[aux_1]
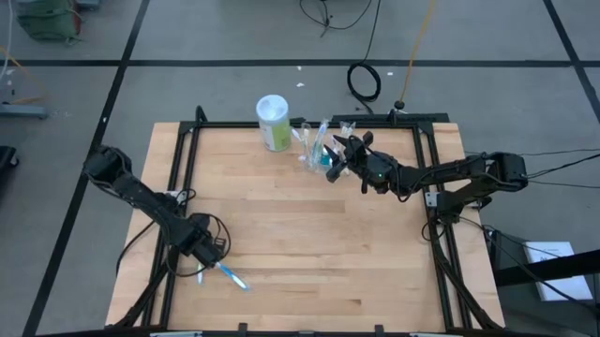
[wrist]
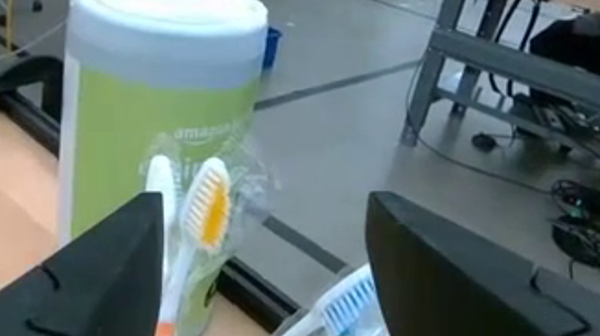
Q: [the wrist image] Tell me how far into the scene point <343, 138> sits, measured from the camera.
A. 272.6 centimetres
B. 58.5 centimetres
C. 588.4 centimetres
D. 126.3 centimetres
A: A
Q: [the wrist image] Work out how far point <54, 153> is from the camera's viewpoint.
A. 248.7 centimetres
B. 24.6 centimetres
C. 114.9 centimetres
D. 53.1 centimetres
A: D
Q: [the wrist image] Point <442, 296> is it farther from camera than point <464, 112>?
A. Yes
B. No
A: B
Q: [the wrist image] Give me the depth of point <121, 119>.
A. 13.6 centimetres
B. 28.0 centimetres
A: B
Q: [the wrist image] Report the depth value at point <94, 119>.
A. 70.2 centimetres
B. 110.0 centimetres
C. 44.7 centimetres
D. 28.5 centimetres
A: D
